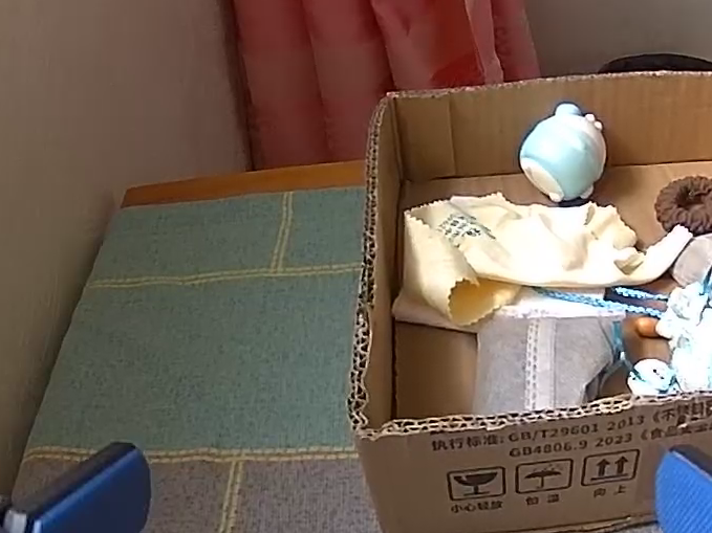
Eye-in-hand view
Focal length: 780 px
Which way should a virtual pan shift the view, right or left, so that the brown scrunchie drifts toward the centre?
=> right
Which half of the photo would a careless crop have to discard to lose the brown scrunchie, right or left?
=> right
Suppose a haze effect is added that grows stronger toward the top of the picture; which of the light blue tasselled sachet at pixel 711,345 or the brown scrunchie looks hazier?
=> the brown scrunchie
Turning the image 90 degrees clockwise, in which half would the pale yellow cloth at pixel 519,244 land, top or bottom?
=> bottom
